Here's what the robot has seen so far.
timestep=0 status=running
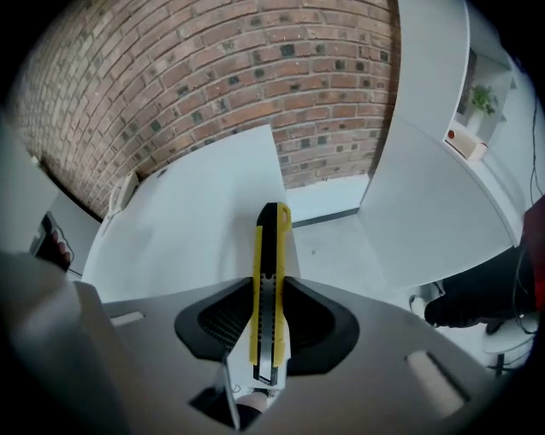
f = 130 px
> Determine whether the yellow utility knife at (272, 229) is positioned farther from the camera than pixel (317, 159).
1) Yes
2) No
2)
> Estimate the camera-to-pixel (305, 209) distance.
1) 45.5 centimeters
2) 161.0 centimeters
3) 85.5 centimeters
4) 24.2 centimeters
3)
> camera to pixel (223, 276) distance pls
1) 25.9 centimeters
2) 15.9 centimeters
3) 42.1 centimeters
2)
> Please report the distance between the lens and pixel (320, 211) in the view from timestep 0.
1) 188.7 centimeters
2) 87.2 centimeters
2)
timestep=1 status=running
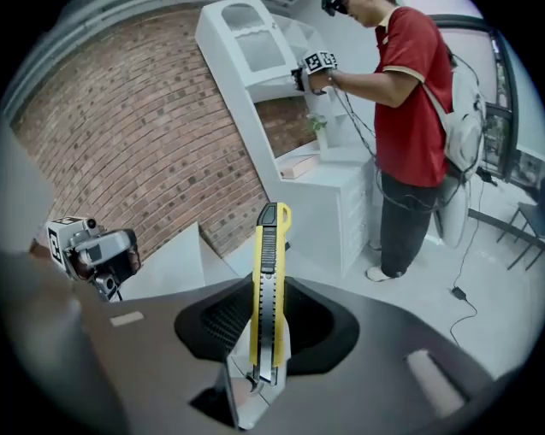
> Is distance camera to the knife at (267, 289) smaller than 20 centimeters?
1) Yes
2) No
1)
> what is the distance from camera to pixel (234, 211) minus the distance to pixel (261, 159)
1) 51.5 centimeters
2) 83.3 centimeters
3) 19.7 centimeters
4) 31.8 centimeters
3)
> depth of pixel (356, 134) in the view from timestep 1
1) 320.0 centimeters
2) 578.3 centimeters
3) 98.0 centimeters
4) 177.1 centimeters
3)
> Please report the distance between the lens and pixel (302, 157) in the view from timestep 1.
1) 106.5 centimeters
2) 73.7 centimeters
2)
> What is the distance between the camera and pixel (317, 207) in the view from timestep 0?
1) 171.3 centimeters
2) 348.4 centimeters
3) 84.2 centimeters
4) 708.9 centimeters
3)
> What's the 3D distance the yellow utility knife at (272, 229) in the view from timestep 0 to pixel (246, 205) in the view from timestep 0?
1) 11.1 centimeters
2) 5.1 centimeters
1)
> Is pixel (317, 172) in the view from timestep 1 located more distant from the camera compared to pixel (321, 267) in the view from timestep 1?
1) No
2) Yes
1)
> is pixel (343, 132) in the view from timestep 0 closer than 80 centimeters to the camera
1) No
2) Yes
2)
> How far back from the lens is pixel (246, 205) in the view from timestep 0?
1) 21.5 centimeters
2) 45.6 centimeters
1)
